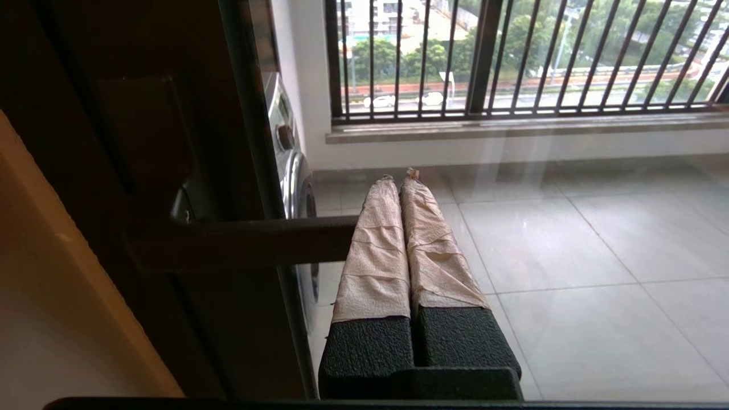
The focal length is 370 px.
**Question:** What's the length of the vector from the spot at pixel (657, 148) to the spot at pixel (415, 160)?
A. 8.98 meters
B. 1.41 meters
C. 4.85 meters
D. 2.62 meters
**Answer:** B

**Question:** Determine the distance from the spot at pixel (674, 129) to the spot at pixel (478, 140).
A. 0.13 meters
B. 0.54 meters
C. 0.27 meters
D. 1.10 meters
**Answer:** D

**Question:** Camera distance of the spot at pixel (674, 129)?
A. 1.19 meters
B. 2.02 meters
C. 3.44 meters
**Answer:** B

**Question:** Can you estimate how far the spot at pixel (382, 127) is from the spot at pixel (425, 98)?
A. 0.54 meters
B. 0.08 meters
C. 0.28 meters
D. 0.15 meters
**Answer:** C

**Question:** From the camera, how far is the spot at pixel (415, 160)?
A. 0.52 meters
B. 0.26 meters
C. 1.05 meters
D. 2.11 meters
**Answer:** D

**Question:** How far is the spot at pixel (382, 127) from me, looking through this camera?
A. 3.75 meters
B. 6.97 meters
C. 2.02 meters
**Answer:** C

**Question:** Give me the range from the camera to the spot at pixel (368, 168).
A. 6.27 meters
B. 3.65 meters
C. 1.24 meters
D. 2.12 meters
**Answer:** D

